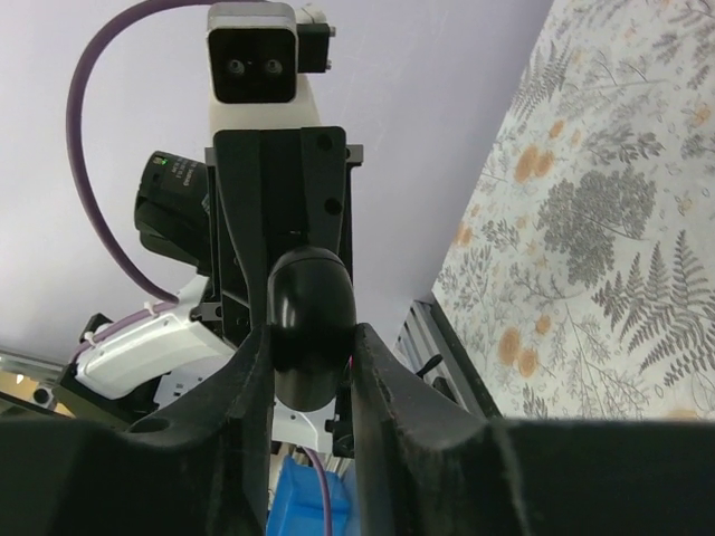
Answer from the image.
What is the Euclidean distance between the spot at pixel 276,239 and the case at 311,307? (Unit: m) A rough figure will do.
About 0.11 metres
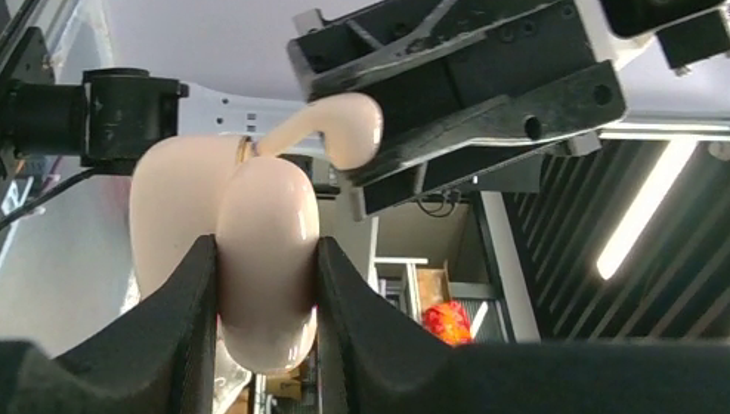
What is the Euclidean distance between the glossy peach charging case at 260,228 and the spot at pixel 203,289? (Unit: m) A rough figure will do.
About 0.03 metres
